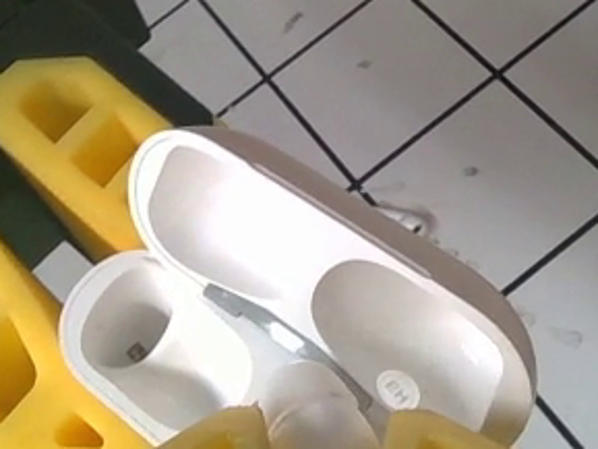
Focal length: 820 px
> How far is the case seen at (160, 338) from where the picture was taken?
118 mm
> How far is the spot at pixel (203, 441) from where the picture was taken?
84 mm
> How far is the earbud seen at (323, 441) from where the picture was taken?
93 mm
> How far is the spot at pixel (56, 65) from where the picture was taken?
130 mm
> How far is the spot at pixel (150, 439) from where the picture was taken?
110 mm
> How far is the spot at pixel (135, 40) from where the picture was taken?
177 mm
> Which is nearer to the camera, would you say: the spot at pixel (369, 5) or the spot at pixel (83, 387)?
the spot at pixel (83, 387)
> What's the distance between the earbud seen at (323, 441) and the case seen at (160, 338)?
35 mm
